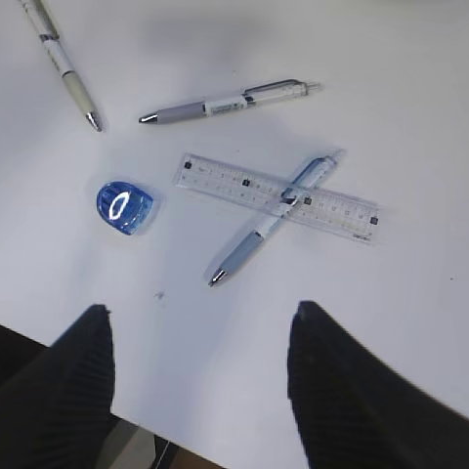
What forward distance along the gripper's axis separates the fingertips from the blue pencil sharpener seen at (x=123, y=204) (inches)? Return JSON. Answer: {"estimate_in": 9.5}
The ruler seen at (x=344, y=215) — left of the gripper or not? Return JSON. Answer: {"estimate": false}
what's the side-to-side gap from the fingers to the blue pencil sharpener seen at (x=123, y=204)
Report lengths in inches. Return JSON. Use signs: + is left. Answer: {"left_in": 2.1}
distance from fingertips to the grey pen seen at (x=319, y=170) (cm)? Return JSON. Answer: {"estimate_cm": 27.6}
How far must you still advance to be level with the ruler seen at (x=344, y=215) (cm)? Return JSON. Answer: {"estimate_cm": 23.3}
